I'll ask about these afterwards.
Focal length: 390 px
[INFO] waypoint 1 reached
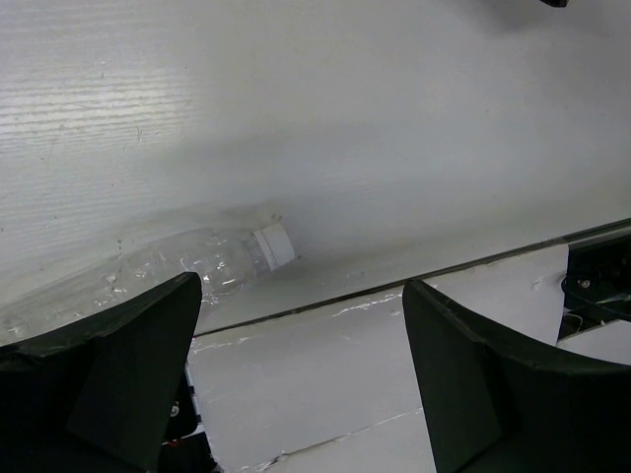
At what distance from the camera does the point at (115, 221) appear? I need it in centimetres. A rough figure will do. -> 28
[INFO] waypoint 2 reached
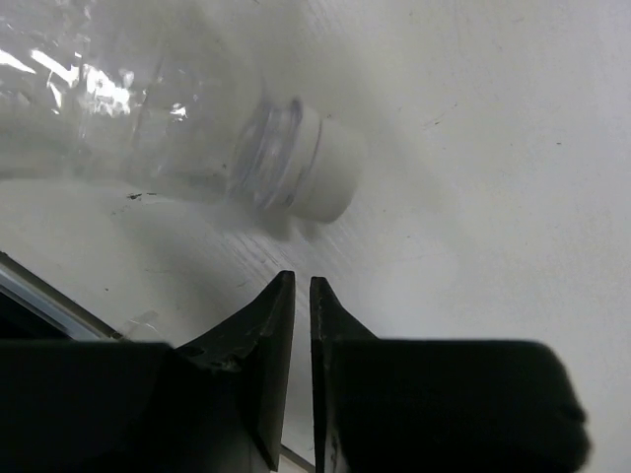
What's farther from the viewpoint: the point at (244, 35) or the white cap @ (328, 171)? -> white cap @ (328, 171)
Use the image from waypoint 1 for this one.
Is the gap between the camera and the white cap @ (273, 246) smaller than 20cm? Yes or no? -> no
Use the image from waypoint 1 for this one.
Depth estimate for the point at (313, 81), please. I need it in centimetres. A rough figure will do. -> 30
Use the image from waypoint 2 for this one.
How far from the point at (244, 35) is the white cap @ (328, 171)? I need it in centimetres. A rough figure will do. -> 5
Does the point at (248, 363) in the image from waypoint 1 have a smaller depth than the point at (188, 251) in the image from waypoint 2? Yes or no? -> no
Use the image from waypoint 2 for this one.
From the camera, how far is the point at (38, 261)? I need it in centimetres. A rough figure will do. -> 15
